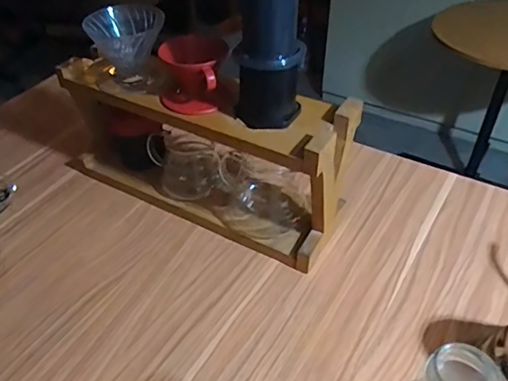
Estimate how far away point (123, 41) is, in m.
0.680
